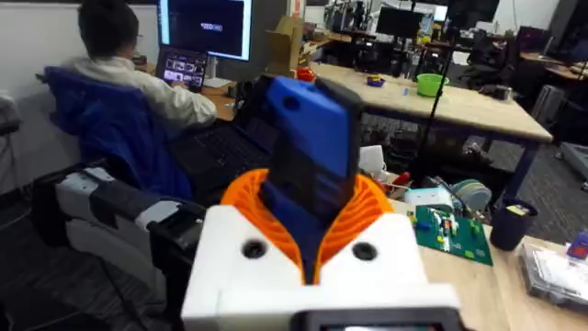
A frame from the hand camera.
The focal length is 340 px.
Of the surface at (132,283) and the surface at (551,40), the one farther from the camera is the surface at (551,40).
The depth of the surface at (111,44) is 1.4 m.
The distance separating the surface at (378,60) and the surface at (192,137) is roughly 2.4 m.
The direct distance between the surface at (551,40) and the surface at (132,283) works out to 7.3 m.
